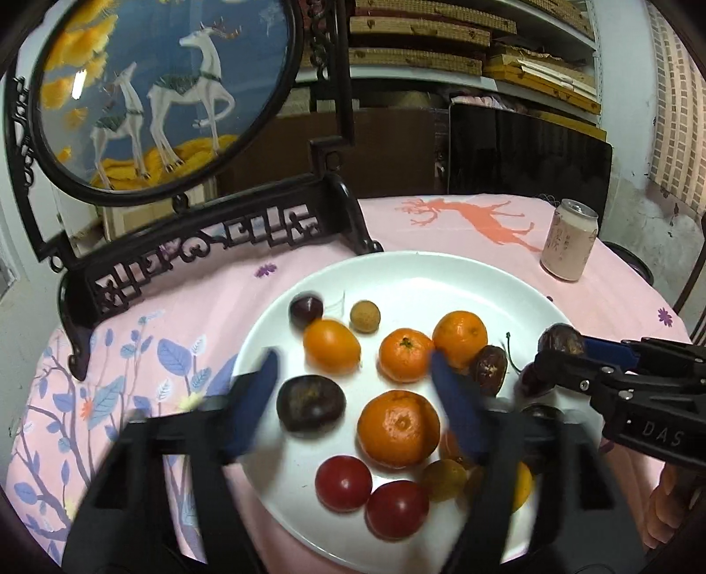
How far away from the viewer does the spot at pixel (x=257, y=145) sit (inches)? 33.3 inches
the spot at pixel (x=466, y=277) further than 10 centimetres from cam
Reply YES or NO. YES
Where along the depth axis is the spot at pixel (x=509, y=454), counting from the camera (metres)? 0.052 metres
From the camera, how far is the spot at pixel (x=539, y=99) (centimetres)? 76.9 centimetres
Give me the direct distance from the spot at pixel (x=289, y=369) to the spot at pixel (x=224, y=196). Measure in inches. 7.6 inches
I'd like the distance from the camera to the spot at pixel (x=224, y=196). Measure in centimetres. 25.6 centimetres
